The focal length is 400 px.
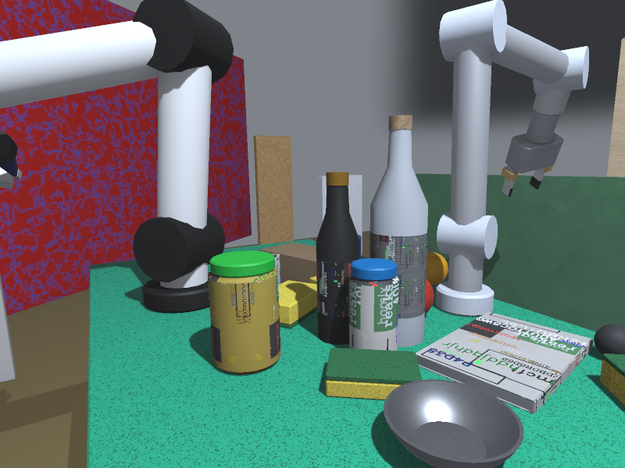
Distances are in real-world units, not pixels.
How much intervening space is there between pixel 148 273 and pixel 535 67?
72.1 centimetres

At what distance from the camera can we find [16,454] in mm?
1477

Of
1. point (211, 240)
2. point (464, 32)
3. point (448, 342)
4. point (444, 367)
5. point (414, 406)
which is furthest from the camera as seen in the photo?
point (211, 240)

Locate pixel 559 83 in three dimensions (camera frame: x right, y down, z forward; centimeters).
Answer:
(42.8, -26.2, 69.0)

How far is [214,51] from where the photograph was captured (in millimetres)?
637

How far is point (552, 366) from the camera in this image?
44.5 centimetres

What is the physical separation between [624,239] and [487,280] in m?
0.36

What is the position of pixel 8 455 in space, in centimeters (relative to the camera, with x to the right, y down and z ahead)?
(-112.0, 82.0, 146.9)

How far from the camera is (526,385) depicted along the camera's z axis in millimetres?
409

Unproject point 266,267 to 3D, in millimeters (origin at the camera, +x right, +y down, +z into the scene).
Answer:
(-54, 39, 459)

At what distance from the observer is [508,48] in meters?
0.59

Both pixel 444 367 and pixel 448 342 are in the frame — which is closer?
pixel 444 367

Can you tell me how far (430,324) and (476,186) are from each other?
0.22m

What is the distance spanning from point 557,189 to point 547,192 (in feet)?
0.08

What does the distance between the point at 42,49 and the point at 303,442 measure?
2.016 ft

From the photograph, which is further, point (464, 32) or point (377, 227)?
point (464, 32)

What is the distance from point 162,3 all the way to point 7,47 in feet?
0.72

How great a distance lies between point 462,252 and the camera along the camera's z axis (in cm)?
63.0

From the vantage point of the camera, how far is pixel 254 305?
0.45 meters

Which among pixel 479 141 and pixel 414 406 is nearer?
pixel 414 406

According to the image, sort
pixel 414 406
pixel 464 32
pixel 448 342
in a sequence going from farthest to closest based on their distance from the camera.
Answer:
pixel 464 32 > pixel 448 342 > pixel 414 406

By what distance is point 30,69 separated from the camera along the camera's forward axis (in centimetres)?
55.8

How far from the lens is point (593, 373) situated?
45.6cm
